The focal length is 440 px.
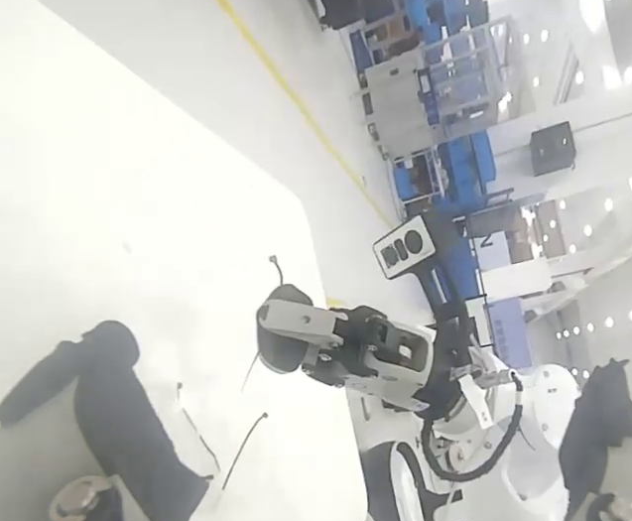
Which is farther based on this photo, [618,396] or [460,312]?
[460,312]

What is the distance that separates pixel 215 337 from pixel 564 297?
683.1 cm

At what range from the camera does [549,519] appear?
303mm

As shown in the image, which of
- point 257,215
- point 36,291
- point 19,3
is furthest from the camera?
point 257,215

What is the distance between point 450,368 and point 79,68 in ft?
1.280

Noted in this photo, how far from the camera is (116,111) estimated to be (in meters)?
0.460

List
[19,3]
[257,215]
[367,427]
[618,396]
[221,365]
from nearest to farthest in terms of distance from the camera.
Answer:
[618,396] → [19,3] → [221,365] → [257,215] → [367,427]

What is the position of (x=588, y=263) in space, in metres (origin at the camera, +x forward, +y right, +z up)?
(5.882, 3.841, -0.072)

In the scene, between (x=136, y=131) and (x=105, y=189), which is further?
(x=136, y=131)

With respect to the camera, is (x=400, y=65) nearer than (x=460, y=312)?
No

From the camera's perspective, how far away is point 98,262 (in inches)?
14.74

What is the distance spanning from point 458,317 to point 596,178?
5.756 meters

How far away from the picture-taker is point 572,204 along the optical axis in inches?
236.42

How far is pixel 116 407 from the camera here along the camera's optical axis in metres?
0.098

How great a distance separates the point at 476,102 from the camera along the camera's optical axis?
5.451 m

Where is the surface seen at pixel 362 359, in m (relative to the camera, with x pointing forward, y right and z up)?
(0.281, 0.032, -0.067)

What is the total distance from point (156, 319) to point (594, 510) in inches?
15.24

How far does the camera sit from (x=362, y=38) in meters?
5.450

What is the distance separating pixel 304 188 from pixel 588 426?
2922 mm

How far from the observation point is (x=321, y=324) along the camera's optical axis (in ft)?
0.911

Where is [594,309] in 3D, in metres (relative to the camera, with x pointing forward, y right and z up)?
(5.960, 4.072, -0.722)

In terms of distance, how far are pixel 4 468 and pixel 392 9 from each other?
523.1 centimetres

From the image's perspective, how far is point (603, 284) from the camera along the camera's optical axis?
6031 mm
